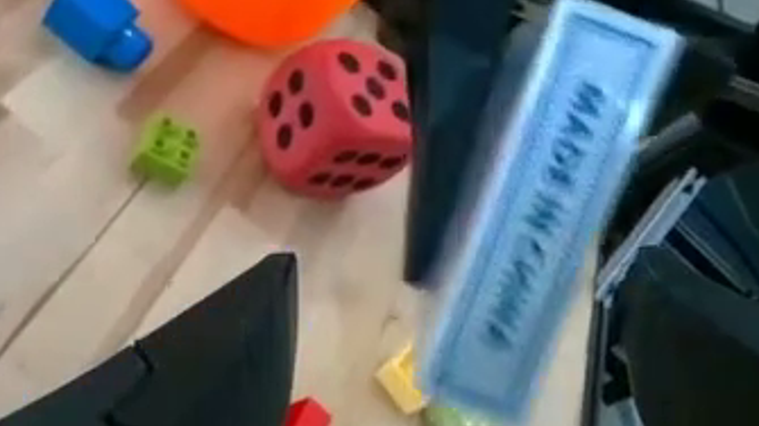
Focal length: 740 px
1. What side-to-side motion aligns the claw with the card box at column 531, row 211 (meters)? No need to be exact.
right by 0.01 metres
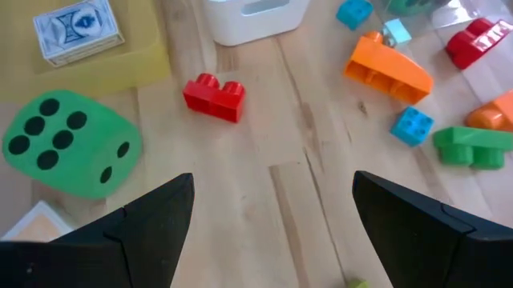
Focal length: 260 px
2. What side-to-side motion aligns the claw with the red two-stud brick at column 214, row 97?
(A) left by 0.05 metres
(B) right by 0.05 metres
A
